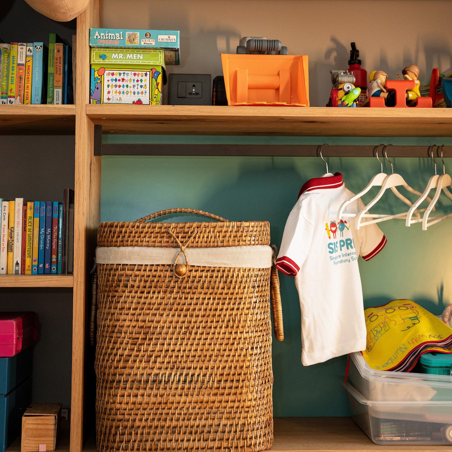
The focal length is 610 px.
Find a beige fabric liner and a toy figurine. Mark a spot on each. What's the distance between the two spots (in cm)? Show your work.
Beige fabric liner: at (192, 256), depth ≈ 143.5 cm
Toy figurine: at (415, 77), depth ≈ 164.0 cm
Difference in the image plane ≈ 75.1 cm
Depth difference = 164.0 - 143.5 = 20.5 cm
Straight-line distance = sqrt(difference in the image plane^2 + depth difference^2) = sqrt(75.1^2 + 20.5^2) = 77.8 cm
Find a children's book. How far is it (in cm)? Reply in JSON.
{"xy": [18, 235], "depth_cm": 153.1}
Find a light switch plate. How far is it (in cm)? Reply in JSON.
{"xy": [189, 89], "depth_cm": 159.8}
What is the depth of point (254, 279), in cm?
146.2
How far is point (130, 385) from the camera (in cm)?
141.6
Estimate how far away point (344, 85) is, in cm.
158.5
